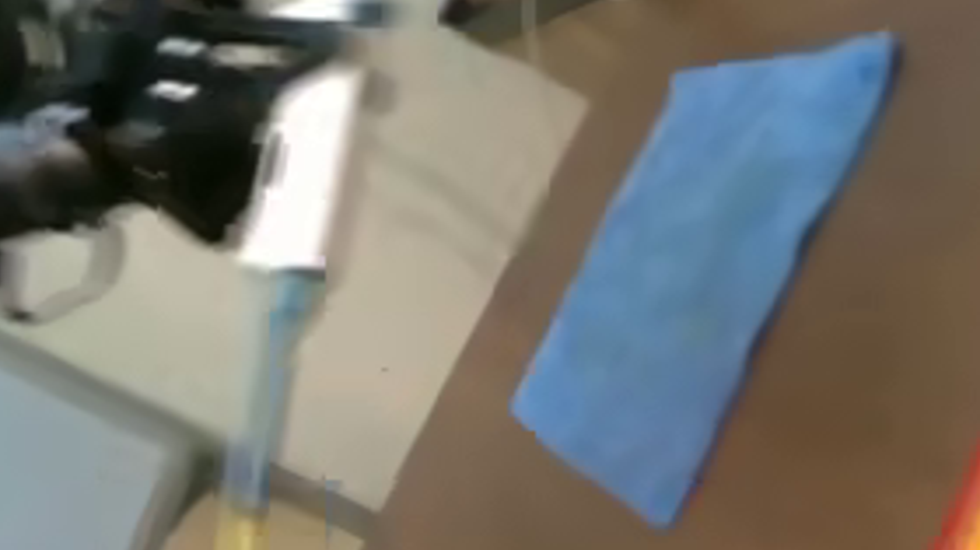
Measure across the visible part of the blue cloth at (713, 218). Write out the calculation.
Physical size ≈ 30.7 cm
Edge pixels: (586, 475), (795, 54)
Size in the image = sqrt((795 - 586)^2 + (475 - 54)^2) = 470 px
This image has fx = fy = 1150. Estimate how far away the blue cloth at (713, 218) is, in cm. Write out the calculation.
Distance = focal length * physical size / size in the image = 1150 * 30.7 / 470 = 75.1 cm
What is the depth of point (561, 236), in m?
1.00
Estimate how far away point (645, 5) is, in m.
1.12
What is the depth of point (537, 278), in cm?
100.4
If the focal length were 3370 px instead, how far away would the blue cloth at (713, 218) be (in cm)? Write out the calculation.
Distance = focal length * physical size / size in the image = 3370 * 30.7 / 470 = 220.1 cm
